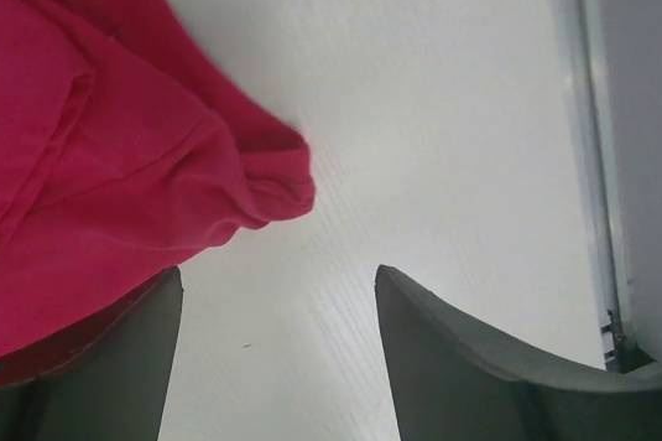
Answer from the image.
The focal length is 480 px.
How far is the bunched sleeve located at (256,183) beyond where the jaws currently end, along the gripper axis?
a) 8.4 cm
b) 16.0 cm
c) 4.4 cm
a
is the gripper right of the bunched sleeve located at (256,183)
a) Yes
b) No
a
